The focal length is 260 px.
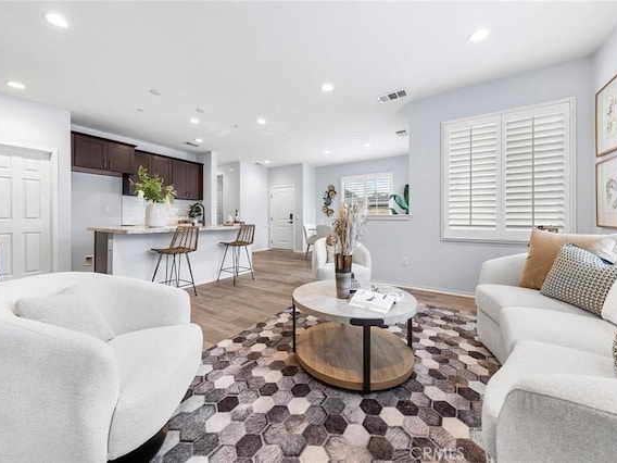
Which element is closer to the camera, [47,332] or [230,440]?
[47,332]

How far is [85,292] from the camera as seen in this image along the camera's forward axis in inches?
52.2

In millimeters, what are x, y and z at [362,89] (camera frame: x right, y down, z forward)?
(674, -1807, 3361)

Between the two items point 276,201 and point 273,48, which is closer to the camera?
point 273,48

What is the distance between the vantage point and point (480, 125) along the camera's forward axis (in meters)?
3.28

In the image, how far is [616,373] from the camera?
100 cm

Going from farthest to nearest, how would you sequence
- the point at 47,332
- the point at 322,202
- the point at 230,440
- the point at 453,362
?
the point at 322,202
the point at 453,362
the point at 230,440
the point at 47,332

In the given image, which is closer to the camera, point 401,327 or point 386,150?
point 401,327

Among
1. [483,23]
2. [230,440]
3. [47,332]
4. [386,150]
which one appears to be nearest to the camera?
[47,332]

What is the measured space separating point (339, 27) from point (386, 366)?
105 inches

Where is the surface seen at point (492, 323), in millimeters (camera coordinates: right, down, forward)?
(1333, 670, 1950)

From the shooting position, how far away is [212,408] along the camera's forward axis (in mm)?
1407

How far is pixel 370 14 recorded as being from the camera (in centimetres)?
210

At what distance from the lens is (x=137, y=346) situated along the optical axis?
48.0 inches

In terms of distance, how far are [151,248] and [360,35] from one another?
11.5 feet

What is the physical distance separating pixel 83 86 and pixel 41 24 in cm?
115

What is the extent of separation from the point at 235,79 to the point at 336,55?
4.01ft

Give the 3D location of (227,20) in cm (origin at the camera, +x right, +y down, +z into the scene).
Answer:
(-67, -173, 212)

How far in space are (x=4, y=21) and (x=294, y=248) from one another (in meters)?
6.65

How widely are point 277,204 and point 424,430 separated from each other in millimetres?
7386

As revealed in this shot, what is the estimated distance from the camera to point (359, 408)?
4.67 ft

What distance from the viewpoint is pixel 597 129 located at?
2.65 metres

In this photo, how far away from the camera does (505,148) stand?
3161 millimetres
